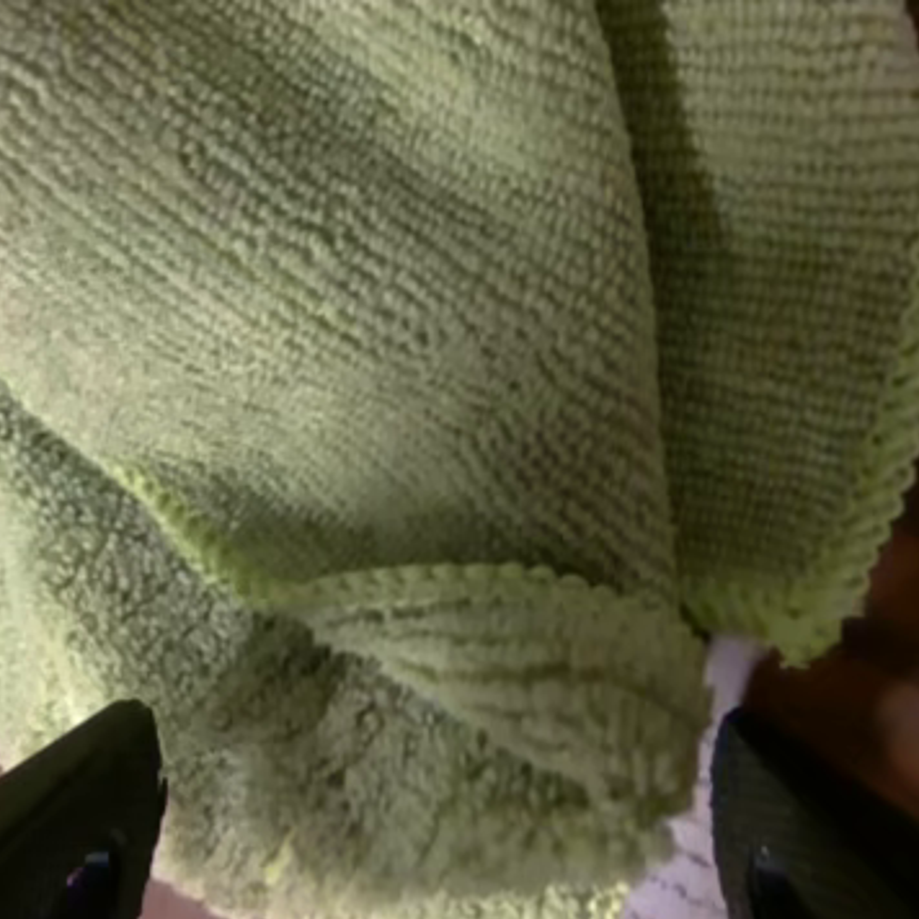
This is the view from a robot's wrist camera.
Prompt: Is 20 millimetres more than the distance from the fingertips to the green cloth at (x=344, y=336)?
Response: No

